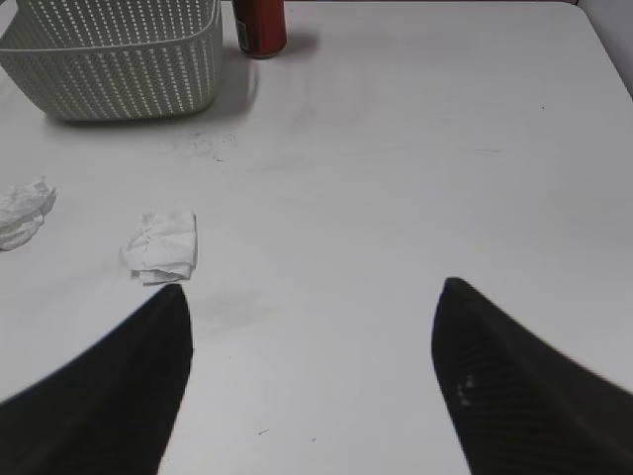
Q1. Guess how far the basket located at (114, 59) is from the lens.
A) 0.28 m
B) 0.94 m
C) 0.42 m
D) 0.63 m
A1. C) 0.42 m

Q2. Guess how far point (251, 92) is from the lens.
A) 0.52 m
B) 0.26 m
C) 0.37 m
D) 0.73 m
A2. A) 0.52 m

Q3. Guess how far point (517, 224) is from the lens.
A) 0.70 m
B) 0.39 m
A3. B) 0.39 m

